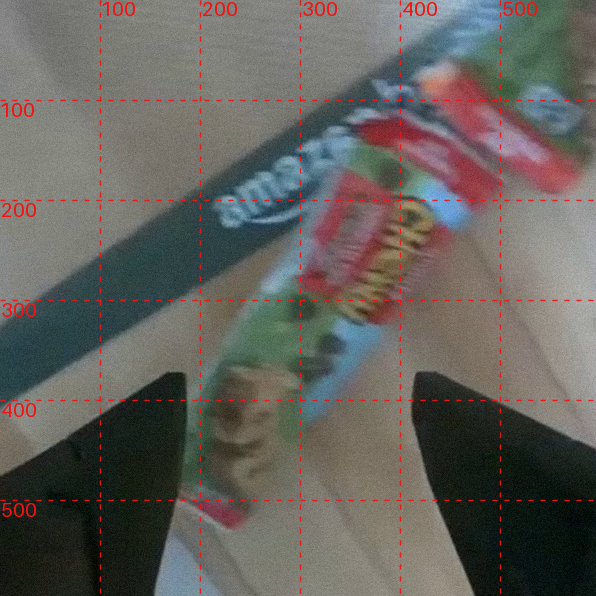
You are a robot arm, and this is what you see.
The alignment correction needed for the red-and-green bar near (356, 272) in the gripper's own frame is 15 mm right and 16 mm up.
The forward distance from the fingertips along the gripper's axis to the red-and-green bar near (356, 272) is 30 mm.
